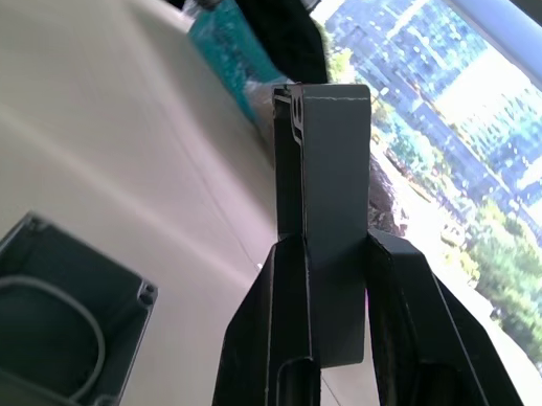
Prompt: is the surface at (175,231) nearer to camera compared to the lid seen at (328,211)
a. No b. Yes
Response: a.

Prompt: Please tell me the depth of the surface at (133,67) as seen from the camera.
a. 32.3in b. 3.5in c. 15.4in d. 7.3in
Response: c.

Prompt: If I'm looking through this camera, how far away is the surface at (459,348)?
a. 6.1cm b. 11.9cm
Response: a.

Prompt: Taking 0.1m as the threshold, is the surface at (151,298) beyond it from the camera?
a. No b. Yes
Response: b.

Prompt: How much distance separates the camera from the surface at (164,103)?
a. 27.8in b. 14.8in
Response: b.

